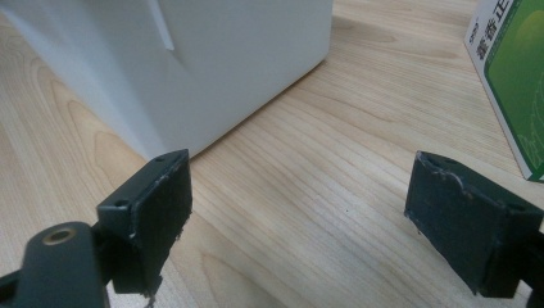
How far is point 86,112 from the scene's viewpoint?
20.9cm

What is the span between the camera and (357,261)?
116 millimetres

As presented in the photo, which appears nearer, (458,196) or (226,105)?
(458,196)

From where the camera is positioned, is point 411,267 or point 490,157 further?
point 490,157

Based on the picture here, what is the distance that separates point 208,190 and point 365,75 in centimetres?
14.0

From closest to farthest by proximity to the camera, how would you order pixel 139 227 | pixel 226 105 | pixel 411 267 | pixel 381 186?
pixel 139 227 < pixel 411 267 < pixel 381 186 < pixel 226 105

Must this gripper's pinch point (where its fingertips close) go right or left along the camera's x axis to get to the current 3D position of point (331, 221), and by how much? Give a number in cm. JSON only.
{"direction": "right", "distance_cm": 1.9}

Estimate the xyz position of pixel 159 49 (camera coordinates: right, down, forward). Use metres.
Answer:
(-0.047, -0.044, 0.116)

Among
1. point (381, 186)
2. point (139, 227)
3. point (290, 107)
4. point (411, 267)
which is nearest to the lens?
point (139, 227)

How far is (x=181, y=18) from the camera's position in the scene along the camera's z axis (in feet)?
0.381

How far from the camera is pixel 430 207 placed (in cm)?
8.4

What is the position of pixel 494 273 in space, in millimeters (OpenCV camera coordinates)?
(52, 28, 64)

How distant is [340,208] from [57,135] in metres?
0.198

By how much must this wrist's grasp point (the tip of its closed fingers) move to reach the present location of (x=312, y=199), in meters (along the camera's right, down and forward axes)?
(0.011, 0.016, 0.026)

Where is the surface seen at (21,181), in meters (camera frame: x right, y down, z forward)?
(-0.152, 0.017, 0.168)

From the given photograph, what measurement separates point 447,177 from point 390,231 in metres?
0.055

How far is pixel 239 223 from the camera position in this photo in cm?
13.4

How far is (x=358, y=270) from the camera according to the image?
0.114 metres

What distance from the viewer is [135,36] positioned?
0.349ft

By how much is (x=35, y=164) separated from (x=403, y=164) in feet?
0.730

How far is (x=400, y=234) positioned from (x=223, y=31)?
125 mm

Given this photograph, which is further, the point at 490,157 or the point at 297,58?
the point at 297,58

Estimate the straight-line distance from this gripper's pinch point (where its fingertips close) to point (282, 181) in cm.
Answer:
3.6

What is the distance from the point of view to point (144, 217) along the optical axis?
6.6cm

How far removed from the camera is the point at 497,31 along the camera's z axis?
0.171 m

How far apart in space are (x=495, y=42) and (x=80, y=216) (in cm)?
26.1

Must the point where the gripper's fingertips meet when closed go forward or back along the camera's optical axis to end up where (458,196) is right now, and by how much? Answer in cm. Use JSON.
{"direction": "back", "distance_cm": 4.0}
